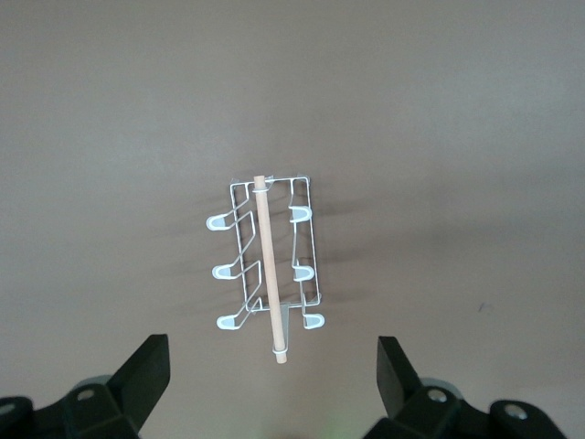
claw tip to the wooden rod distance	29 cm
